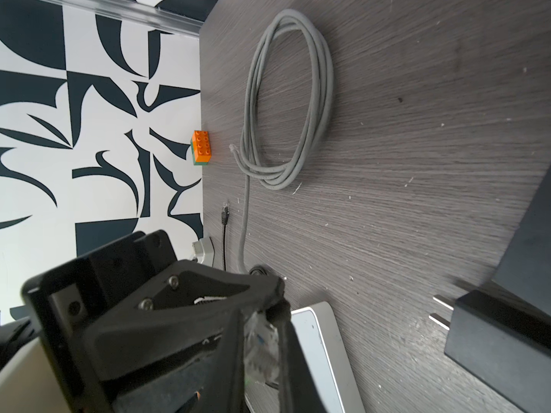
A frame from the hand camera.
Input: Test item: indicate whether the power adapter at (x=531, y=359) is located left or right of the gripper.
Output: right
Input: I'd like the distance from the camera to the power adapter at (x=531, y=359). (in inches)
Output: 4.6
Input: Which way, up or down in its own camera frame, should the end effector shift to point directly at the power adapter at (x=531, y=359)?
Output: down
